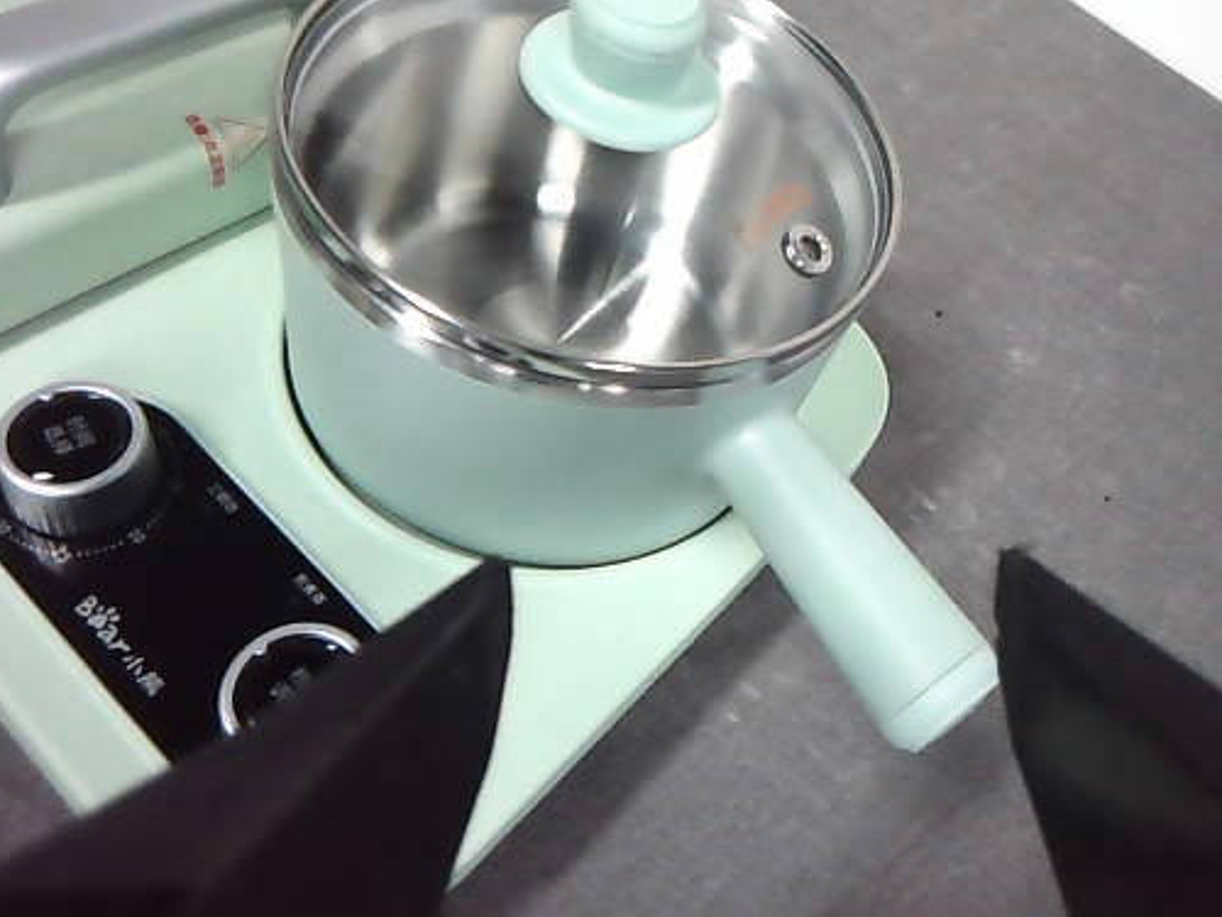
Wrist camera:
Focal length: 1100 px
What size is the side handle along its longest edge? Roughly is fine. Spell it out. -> Three inches.
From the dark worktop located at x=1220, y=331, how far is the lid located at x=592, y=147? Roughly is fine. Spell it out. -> Fifteen inches.
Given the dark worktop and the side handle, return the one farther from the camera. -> The dark worktop.
